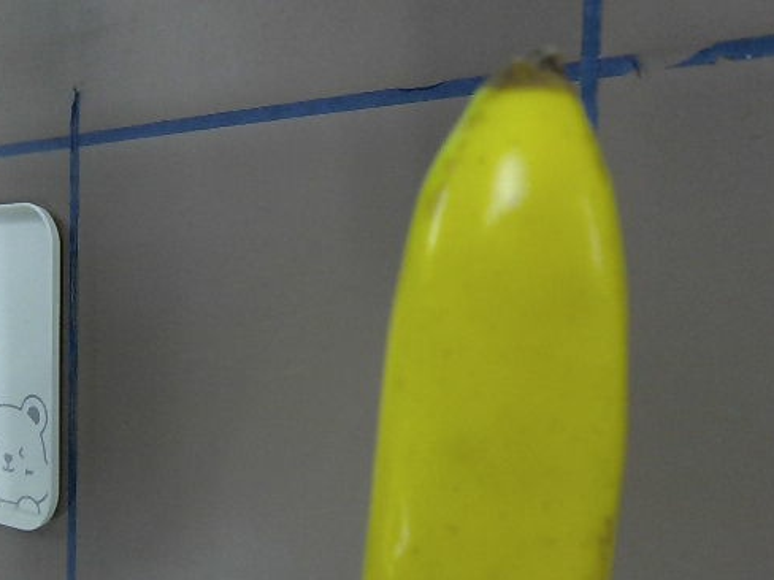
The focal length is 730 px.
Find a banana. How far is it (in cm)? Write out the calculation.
Location: (506, 460)
Edges: (381, 399), (627, 427)
Span in the image = √((627 − 381)² + (427 − 399)²) = 248 px
Physical span ≈ 3.8 cm
Depth = focal length × physical span / span in the image = 730 × 3.8 / 248 = 11.2 cm
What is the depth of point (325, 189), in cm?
46.4
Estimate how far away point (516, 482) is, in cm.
10.7
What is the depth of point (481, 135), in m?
0.11
